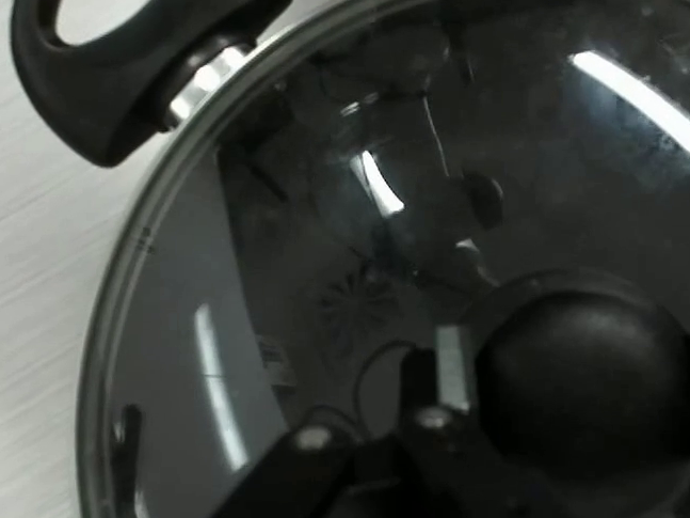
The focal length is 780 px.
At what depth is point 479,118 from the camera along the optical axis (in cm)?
21.9

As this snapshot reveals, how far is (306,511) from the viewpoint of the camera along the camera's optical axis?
0.103 m

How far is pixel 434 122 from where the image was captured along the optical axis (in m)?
0.221

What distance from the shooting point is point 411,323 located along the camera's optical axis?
8.28 inches

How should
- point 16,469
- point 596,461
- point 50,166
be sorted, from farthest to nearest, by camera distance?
1. point 50,166
2. point 16,469
3. point 596,461

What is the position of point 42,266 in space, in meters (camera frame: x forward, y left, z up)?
(0.336, 0.122, -0.003)

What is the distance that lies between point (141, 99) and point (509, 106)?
0.103 m

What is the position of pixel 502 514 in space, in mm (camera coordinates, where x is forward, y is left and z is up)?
(93, -19, -31)

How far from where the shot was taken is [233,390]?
218 mm

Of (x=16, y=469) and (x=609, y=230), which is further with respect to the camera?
(x=16, y=469)

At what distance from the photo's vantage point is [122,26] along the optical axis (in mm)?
230

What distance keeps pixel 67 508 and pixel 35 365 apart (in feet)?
0.191

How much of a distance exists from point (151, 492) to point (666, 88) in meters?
0.179

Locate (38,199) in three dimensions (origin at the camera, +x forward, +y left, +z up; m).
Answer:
(0.342, 0.125, 0.024)

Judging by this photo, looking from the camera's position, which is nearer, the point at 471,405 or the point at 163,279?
the point at 471,405

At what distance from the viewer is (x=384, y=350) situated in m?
0.211

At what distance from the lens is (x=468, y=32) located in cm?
22.4

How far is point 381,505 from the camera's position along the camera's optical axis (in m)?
0.114

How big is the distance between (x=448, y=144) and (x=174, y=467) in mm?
116

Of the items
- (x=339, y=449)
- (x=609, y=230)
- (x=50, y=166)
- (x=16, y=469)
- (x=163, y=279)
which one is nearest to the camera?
(x=339, y=449)

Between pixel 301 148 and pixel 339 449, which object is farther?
pixel 301 148

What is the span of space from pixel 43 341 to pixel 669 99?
25.4 centimetres

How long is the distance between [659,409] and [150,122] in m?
0.164
